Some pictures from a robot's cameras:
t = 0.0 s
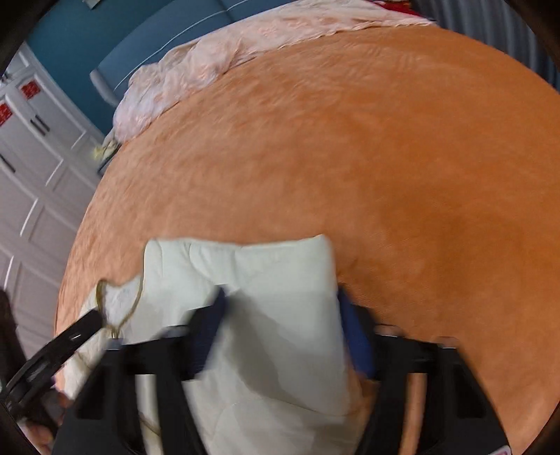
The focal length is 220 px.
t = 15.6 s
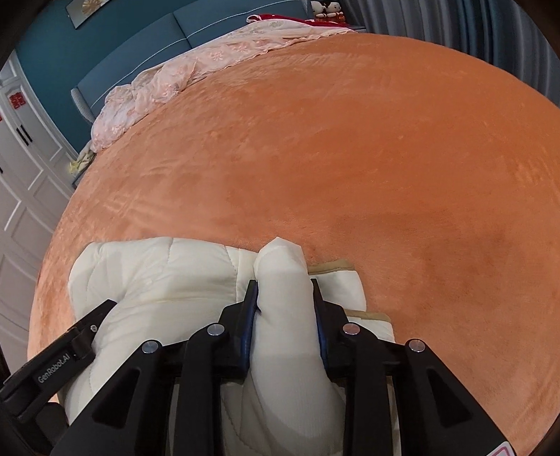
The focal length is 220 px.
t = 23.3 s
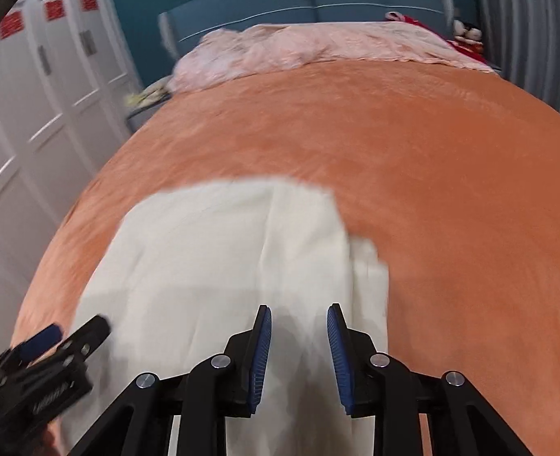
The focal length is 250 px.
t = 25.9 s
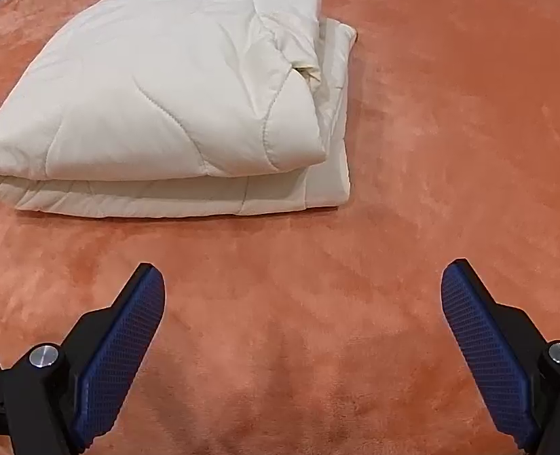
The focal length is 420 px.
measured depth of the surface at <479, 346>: 95 mm
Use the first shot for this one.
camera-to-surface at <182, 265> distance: 169 mm
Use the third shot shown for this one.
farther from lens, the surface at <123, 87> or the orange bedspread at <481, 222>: the surface at <123, 87>
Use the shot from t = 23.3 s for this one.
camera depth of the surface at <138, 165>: 563 mm
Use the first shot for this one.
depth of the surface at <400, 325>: 104 mm
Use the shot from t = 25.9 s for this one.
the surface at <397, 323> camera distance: 224 mm
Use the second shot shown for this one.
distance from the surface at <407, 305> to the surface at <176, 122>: 612 mm
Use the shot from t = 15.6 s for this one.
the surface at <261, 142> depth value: 255 mm
